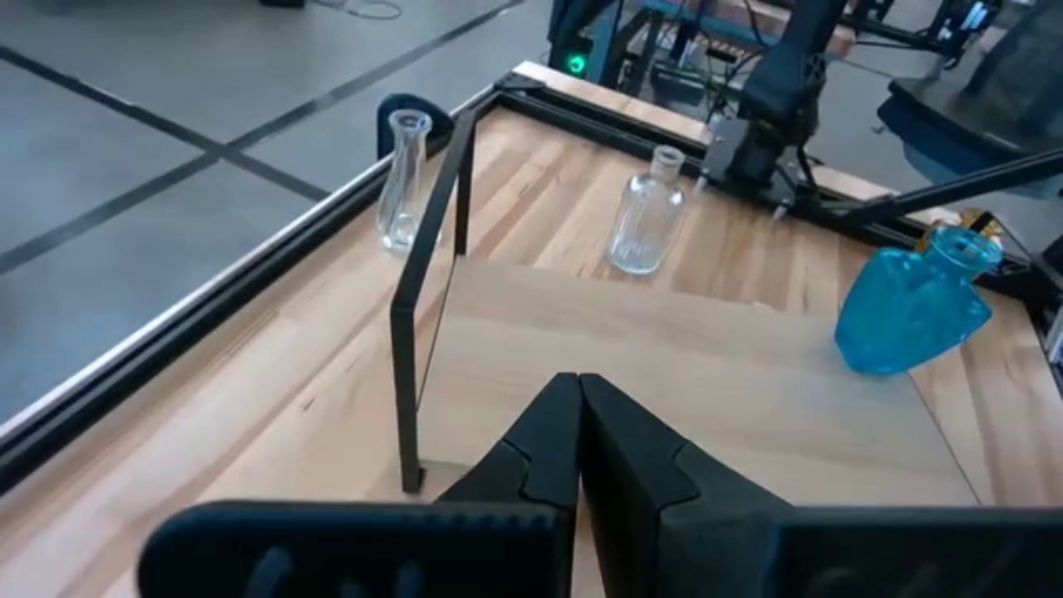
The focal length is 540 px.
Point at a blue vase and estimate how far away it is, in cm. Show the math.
Location: (914, 309)
Edge pixels: (895, 249), (945, 350)
Apparent span = sqrt((945 - 895)^2 + (350 - 249)^2) = 113 px
Actual span: about 8.7 cm
Depth = focal length * actual span / apparent span = 540 * 8.7 / 113 = 41.6 cm
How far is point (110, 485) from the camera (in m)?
0.336
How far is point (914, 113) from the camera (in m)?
2.040
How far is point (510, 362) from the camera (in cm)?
40.1
